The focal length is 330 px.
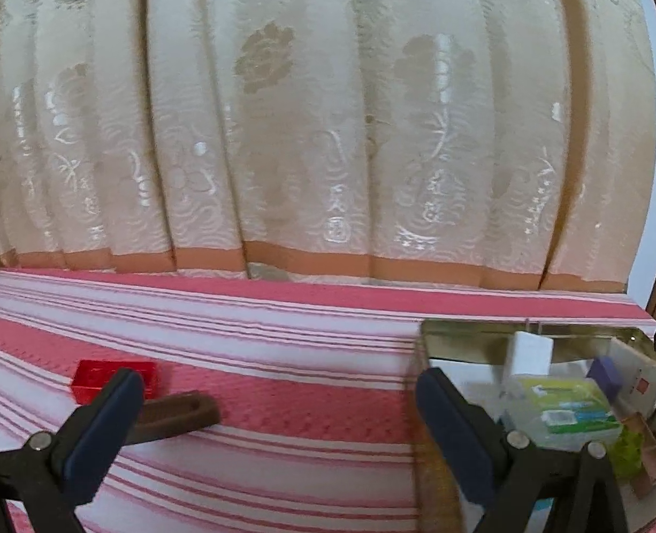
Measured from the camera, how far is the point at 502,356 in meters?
0.247

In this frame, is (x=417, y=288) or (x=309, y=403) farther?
(x=417, y=288)

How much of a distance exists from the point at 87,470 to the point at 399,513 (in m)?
0.160

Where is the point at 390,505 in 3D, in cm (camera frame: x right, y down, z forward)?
(4.1, 13.2, 14.6)

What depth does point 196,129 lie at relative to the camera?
0.302 metres

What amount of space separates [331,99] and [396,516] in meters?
0.347

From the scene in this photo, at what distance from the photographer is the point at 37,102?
26.5cm

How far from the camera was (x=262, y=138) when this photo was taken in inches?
13.58

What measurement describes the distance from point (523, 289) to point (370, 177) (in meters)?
0.280

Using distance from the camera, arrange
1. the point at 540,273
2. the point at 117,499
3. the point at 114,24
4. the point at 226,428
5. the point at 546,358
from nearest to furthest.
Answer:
1. the point at 117,499
2. the point at 226,428
3. the point at 546,358
4. the point at 114,24
5. the point at 540,273

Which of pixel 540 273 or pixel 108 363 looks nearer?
pixel 108 363

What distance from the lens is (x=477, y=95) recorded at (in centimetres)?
30.6

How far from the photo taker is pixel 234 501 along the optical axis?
0.459 ft

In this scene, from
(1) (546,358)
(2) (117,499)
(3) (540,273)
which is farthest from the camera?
(3) (540,273)

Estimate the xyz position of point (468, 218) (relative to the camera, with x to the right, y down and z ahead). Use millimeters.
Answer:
(173, -59, 373)

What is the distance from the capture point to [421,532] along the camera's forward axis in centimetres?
12.6

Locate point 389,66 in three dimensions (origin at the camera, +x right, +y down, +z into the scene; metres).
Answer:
(0.075, -0.218, 0.306)

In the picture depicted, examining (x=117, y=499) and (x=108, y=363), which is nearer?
(x=117, y=499)

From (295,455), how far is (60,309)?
1.043 feet

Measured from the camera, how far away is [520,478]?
54 mm

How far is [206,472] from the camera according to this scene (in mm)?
154

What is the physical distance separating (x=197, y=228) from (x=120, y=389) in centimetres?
30.7

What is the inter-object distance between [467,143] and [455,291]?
184mm
